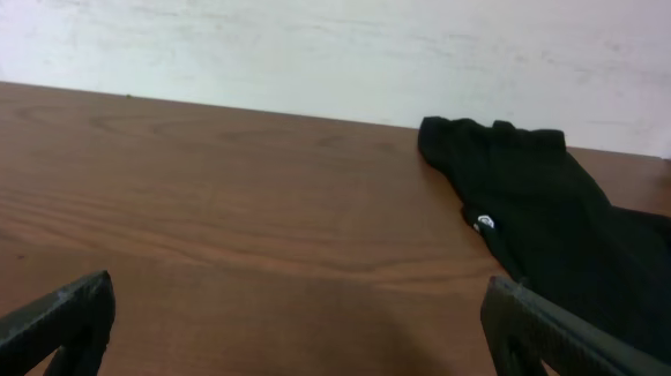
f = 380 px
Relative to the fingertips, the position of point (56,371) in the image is lower.
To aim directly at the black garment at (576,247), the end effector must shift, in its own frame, down.
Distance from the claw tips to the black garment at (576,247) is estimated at 14.8 inches.
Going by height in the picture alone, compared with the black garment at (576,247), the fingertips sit lower.
